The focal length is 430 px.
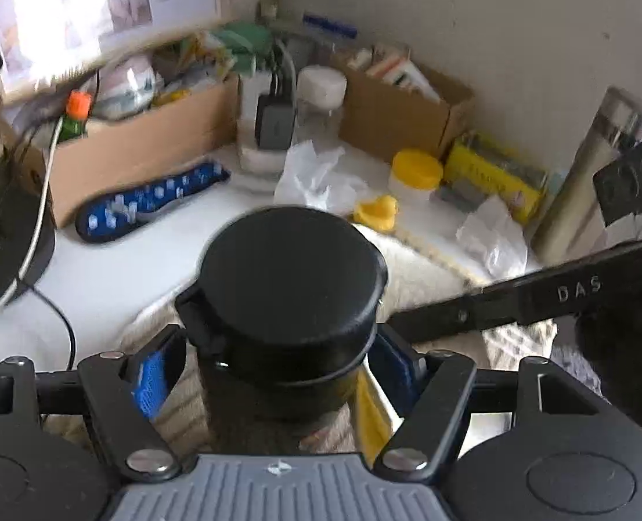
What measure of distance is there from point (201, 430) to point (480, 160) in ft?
1.520

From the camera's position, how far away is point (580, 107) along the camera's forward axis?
0.509 m

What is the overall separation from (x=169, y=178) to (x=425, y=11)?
447 millimetres

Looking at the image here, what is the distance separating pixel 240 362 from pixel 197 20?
0.587 metres

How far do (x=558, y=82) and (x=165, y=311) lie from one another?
0.573 meters

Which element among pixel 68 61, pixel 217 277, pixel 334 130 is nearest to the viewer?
pixel 217 277

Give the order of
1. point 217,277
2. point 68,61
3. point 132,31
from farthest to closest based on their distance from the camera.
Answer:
point 132,31
point 68,61
point 217,277

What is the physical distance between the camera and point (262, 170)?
521 millimetres

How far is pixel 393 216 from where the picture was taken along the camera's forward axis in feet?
1.568

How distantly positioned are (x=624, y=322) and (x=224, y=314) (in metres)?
0.194

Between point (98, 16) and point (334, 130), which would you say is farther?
point (334, 130)

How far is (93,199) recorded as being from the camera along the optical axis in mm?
409

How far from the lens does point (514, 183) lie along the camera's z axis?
1.725ft

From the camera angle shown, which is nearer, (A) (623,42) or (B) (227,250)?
(B) (227,250)

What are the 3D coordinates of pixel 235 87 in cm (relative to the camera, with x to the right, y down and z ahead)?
(-10.7, -22.1, 52.1)

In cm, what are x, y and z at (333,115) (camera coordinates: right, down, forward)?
(1.9, -19.6, 56.9)

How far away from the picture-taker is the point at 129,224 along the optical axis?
41.8cm

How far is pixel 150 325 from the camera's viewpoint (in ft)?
1.115

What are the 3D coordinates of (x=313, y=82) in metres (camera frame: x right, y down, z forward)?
(-0.006, -0.231, 0.535)

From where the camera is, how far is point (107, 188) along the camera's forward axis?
16.73 inches

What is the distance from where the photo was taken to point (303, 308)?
4.22 inches

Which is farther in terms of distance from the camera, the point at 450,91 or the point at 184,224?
the point at 450,91

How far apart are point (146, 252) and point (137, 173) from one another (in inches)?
4.14
